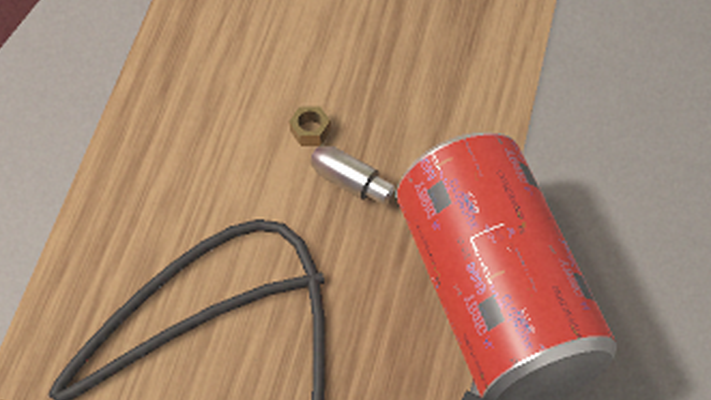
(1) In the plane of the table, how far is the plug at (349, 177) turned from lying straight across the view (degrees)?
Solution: 34
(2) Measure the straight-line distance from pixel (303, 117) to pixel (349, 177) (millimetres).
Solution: 52
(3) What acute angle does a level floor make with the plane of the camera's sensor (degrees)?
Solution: 31
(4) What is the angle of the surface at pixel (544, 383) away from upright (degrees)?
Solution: 0
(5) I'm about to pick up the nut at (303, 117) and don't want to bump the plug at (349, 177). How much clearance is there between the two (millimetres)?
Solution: 7
